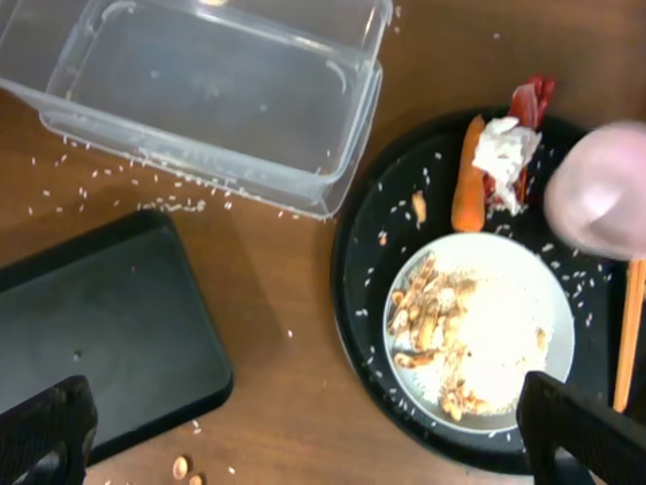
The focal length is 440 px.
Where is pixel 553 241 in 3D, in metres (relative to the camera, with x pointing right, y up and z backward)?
(0.239, 0.001, -0.458)

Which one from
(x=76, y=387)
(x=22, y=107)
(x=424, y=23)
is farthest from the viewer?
(x=424, y=23)

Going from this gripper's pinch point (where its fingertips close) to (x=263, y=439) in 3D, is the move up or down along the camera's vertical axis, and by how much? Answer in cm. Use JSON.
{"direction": "down", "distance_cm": 14.8}

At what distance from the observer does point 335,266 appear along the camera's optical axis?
16.77 inches

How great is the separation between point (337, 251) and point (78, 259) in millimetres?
248

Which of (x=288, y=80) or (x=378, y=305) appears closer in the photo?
(x=378, y=305)

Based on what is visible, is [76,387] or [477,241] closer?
[76,387]

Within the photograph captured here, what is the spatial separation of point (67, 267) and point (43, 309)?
0.044 m

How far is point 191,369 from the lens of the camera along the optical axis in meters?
0.402

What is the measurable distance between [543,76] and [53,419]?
0.562 m

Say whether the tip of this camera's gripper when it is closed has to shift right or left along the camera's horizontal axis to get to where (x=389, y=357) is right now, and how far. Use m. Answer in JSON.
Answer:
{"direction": "right", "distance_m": 0.066}

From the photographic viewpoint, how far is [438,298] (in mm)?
424

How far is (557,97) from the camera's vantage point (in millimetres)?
496

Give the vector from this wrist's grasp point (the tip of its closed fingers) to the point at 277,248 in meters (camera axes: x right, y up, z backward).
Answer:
(-0.041, 0.028, -0.339)

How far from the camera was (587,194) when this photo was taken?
407 millimetres

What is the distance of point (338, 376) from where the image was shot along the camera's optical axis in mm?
417

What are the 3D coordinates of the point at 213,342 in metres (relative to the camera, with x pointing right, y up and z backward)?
(-0.104, -0.094, -0.408)

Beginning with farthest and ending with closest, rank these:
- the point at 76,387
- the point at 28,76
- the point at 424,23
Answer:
the point at 424,23, the point at 28,76, the point at 76,387

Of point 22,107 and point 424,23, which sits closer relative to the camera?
point 22,107

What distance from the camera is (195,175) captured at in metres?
0.436

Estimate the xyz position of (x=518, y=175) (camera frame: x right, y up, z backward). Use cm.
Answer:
(19.8, 6.8, -44.8)

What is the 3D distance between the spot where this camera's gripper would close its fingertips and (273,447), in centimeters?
34.5

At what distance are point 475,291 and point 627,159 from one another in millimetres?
181

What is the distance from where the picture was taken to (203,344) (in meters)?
0.407

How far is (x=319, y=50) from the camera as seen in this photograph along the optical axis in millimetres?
472

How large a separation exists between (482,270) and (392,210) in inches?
4.20
